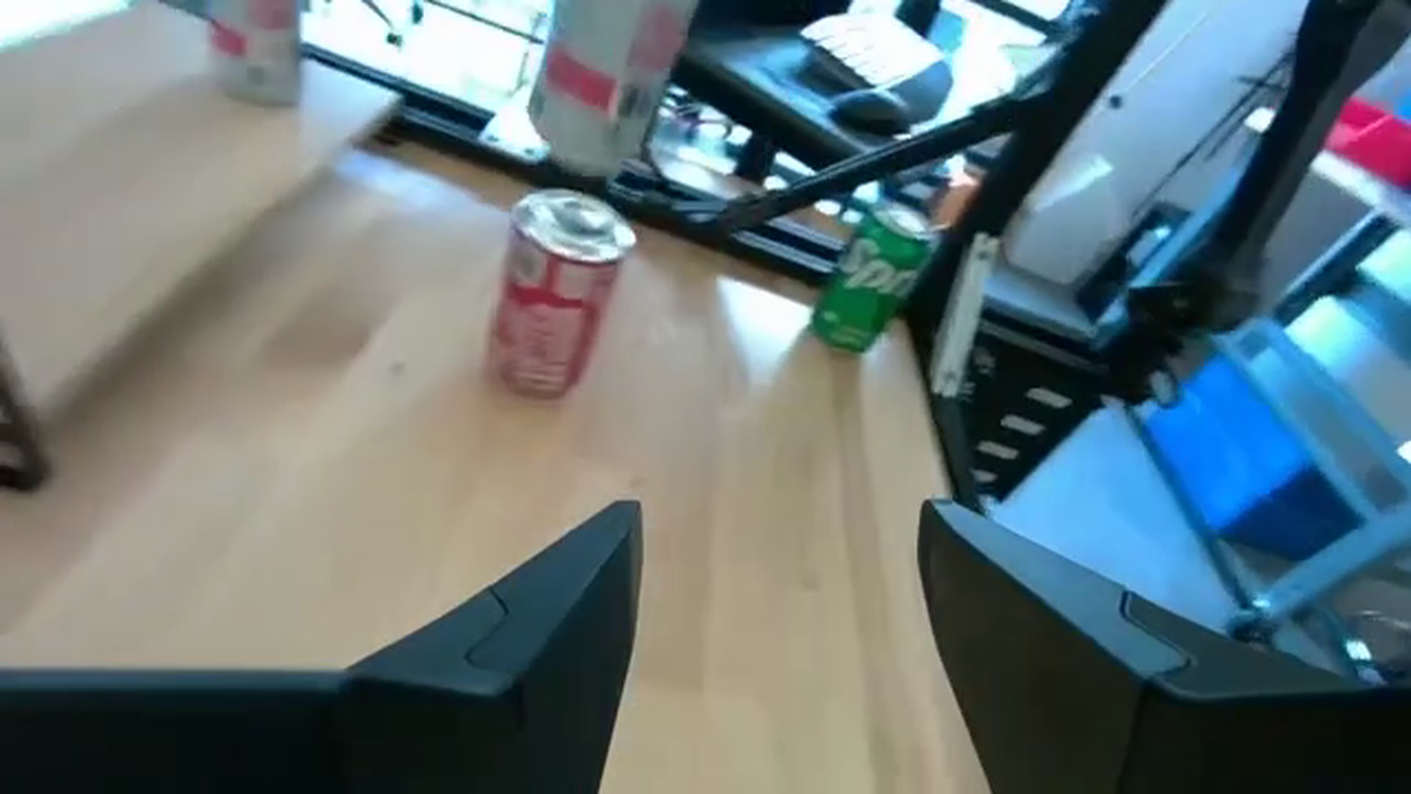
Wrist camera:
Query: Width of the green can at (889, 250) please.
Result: 0.060 metres.
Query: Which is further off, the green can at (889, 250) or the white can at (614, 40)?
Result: The green can.
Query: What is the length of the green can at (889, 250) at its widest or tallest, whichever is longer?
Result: 0.127 metres.
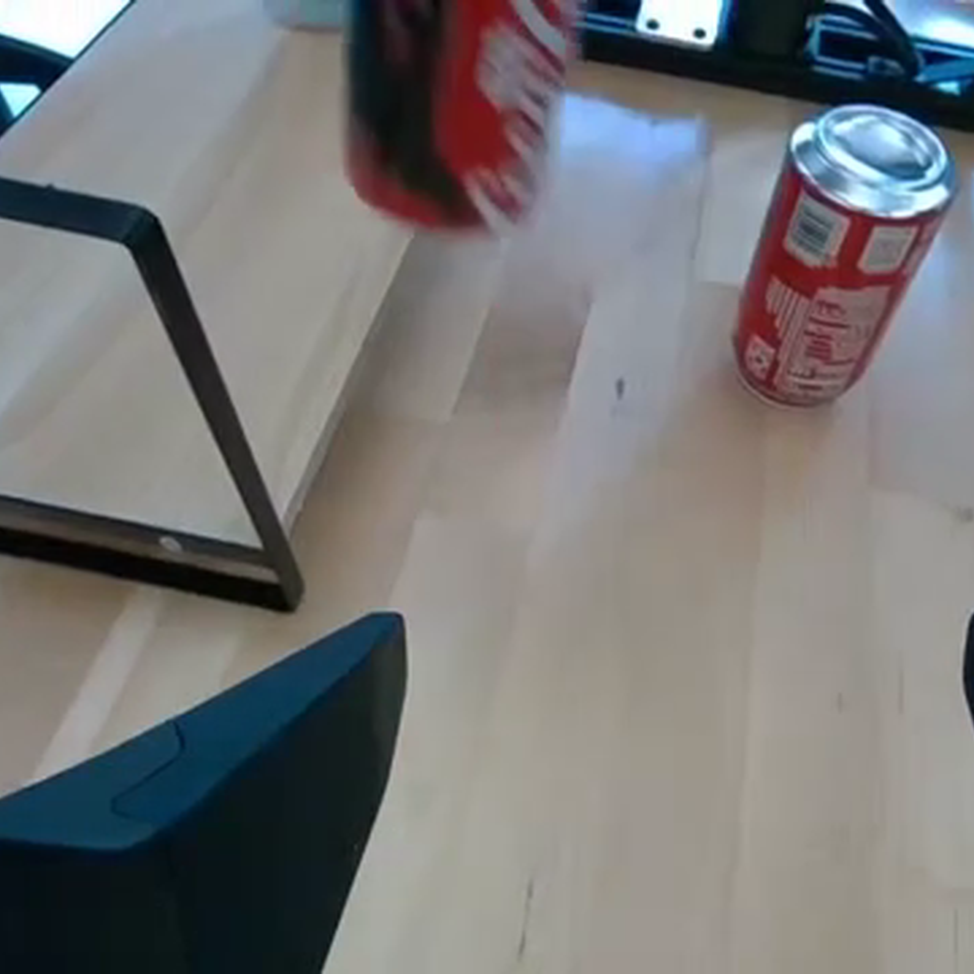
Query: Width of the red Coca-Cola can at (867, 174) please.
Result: 0.059 metres.
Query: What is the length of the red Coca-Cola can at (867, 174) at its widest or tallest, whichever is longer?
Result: 0.126 metres.
